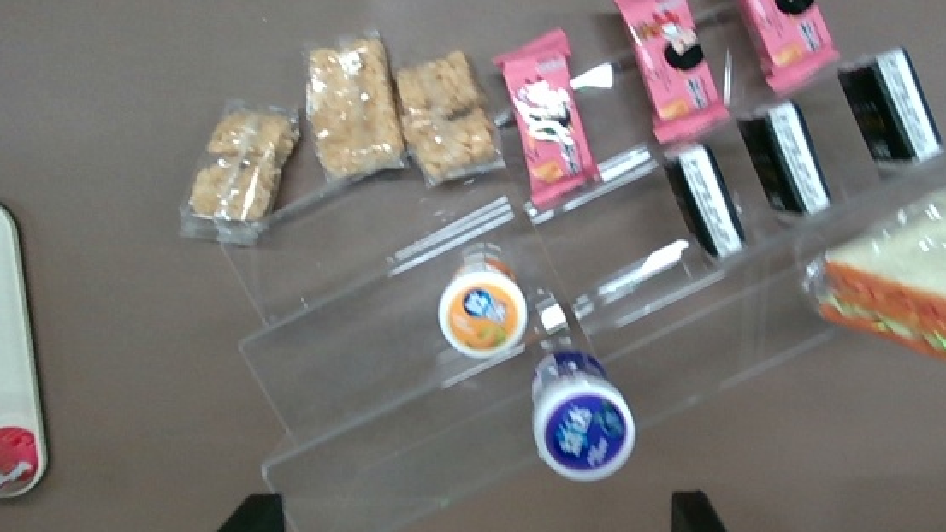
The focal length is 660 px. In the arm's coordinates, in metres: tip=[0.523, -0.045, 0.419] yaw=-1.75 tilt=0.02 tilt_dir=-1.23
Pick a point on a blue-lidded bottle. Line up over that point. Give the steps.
Blue-lidded bottle: at (580, 418)
Going straight down, the gripper lands at: (503, 311)
Error right in the image ≈ 0.041 m
Error up in the image ≈ -0.049 m
Image right, in the arm's axes = (cos(yaw), sin(yaw)) = (cos(-1.75), sin(-1.75)) = (-0.178, -0.984)
Image up, in the arm's axes = (-sin(yaw), cos(yaw)) = (0.984, -0.178)
Move = error right · image right + error up · image up = 0.041 · (-0.178, -0.984) + (-0.049) · (0.984, -0.178) = (-0.056, -0.032) m
New position = tip + move = (0.523, -0.045) + (-0.056, -0.032) = (0.467, -0.077) m
Length of the move = √((-0.056)² + (-0.032)²) = 0.064 m
Lined up to begin with (within 0.02 m)? 0.064 ≥ 0.02, so no
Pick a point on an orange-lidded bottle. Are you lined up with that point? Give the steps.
Orange-lidded bottle: at (479, 313)
Going straight down, the gripper lands at: (503, 311)
Error right in the image ≈ -0.015 m
Error up in the image ≈ -0.002 m
Image right, in the arm's axes = (cos(yaw), sin(yaw)) = (cos(-1.75), sin(-1.75)) = (-0.178, -0.984)
Image up, in the arm's axes = (-sin(yaw), cos(yaw)) = (0.984, -0.178)
Move = error right · image right + error up · image up = -0.015 · (-0.178, -0.984) + (-0.002) · (0.984, -0.178) = (0.001, 0.015) m
New position = tip + move = (0.523, -0.045) + (0.001, 0.015) = (0.524, -0.030) m
Length of the move = √(0.001² + 0.015²) = 0.015 m
Lined up (within 0.02 m)? 0.015 < 0.02, so yes
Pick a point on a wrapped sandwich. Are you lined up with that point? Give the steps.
Wrapped sandwich: at (931, 283)
Going straight down, the gripper lands at: (503, 311)
Error right in the image ≈ 0.237 m
Error up in the image ≈ 0.019 m
Image right, in the arm's axes = (cos(yaw), sin(yaw)) = (cos(-1.75), sin(-1.75)) = (-0.178, -0.984)
Image up, in the arm's axes = (-sin(yaw), cos(yaw)) = (0.984, -0.178)
Move = error right · image right + error up · image up = 0.237 · (-0.178, -0.984) + 0.019 · (0.984, -0.178) = (-0.023, -0.237) m
New position = tip + move = (0.523, -0.045) + (-0.023, -0.237) = (0.500, -0.282) m
Length of the move = √((-0.023)² + (-0.237)²) = 0.238 m
Lined up (within 0.02 m)? 0.238 ≥ 0.02, so no
